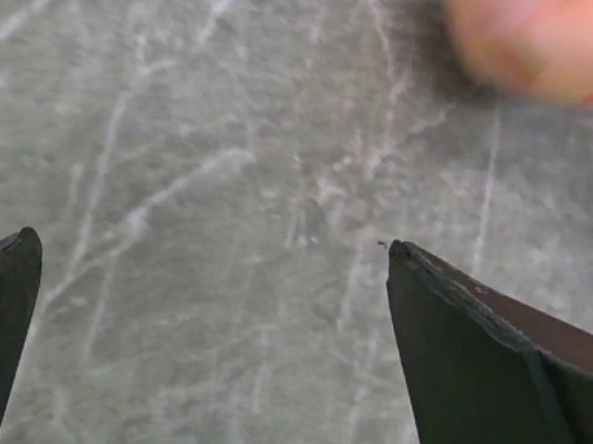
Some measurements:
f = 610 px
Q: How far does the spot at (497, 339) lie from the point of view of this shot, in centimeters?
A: ~9.2 centimeters
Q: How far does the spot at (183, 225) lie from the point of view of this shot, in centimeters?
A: ~35.8 centimeters
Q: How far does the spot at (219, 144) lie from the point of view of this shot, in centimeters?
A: ~38.1 centimeters
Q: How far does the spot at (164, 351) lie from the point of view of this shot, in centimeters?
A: ~33.9 centimeters
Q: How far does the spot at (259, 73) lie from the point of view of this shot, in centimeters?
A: ~40.8 centimeters
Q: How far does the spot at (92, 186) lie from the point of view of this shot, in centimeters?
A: ~33.3 centimeters
